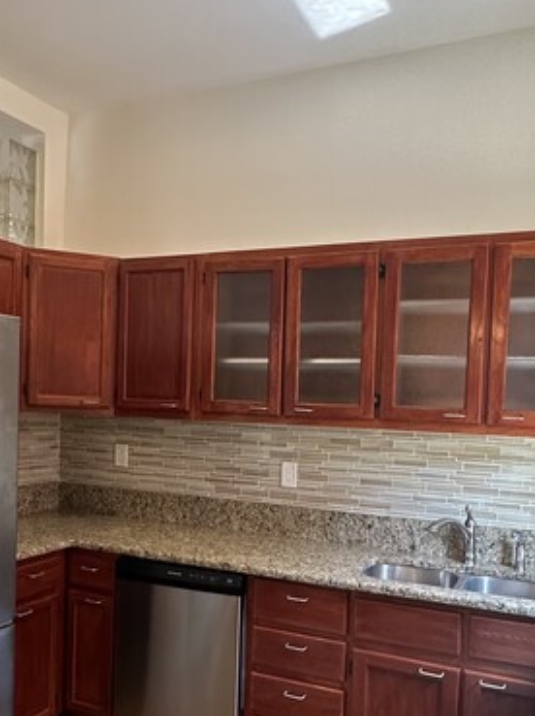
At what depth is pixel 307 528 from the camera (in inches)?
121

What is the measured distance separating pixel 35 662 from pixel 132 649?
429 mm

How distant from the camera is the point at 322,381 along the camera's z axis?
287 cm

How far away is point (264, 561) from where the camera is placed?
2.62 metres

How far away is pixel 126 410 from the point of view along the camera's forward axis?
3.25m

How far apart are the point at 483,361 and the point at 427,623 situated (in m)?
0.99

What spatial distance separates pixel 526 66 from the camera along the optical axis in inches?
114

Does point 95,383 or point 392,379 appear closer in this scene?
point 392,379

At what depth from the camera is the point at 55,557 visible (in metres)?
2.87

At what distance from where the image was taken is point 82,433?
12.1ft

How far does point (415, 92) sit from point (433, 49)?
0.57ft

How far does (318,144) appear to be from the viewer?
3.26 meters

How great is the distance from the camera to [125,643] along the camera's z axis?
2.78 meters

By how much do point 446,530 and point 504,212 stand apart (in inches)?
52.2

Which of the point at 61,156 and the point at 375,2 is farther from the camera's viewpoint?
the point at 61,156

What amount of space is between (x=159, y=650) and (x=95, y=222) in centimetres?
224

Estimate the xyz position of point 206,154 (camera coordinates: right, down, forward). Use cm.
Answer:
(-30, -96, 351)

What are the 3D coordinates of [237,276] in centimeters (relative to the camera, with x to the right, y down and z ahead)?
(-14, -33, 309)

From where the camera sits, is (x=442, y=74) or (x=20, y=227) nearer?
(x=442, y=74)

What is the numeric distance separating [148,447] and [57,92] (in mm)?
1830

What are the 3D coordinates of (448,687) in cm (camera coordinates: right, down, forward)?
(64, 118, 228)
